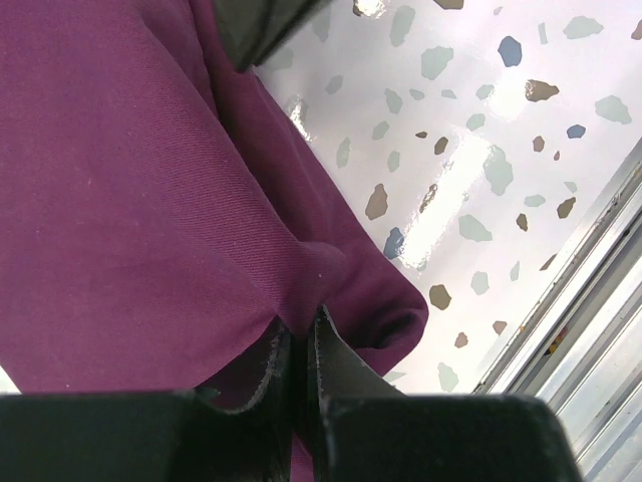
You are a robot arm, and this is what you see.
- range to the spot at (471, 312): 23.5 cm
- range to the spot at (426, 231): 22.8 cm
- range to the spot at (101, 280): 16.9 cm
